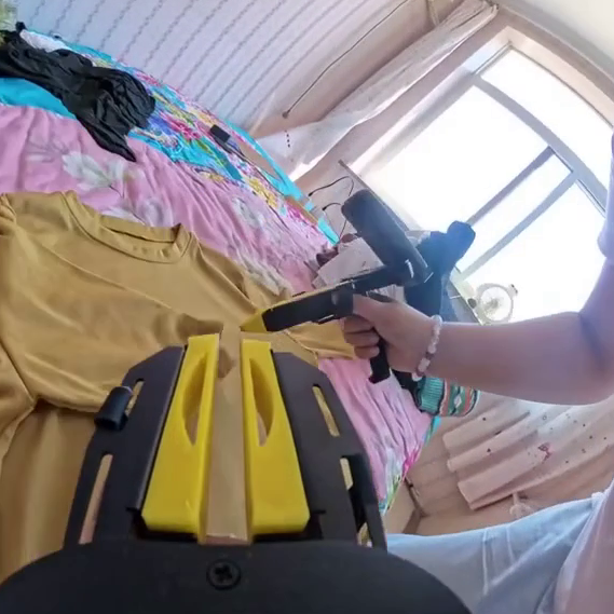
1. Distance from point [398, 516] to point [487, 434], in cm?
76.1 cm
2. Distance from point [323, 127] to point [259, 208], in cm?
170.3 cm
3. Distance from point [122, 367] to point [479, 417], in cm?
204.8 cm
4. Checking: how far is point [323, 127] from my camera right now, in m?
2.189 m
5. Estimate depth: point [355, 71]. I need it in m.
2.070 m
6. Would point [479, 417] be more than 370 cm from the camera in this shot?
no
